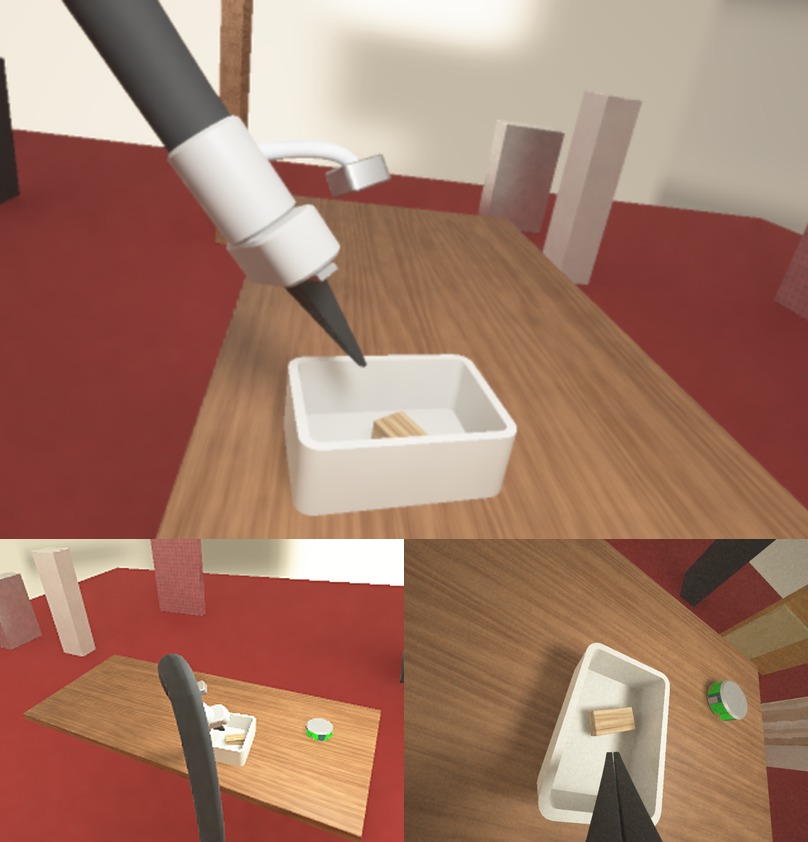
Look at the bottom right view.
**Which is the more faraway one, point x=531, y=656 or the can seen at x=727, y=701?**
the can seen at x=727, y=701

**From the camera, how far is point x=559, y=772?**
approx. 18.5 cm

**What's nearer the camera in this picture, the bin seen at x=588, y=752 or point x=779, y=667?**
the bin seen at x=588, y=752

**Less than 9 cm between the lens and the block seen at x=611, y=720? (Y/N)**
N

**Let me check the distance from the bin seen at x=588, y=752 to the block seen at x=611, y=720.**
approx. 5.1 cm

